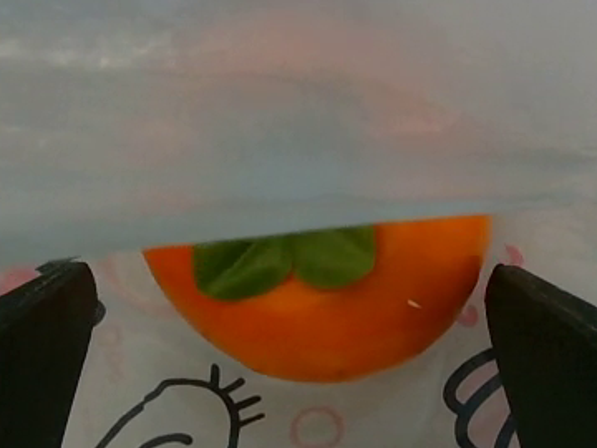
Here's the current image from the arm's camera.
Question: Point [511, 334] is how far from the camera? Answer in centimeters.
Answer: About 13.3 cm.

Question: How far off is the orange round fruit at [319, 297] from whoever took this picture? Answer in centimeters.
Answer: About 13.4 cm.

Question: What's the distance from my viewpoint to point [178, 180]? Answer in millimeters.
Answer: About 184 mm.

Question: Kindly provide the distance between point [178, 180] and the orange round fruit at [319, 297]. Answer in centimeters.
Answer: About 6.9 cm.

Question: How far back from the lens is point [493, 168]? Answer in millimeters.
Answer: About 176 mm.

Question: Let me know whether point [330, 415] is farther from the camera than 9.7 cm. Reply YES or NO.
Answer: YES.

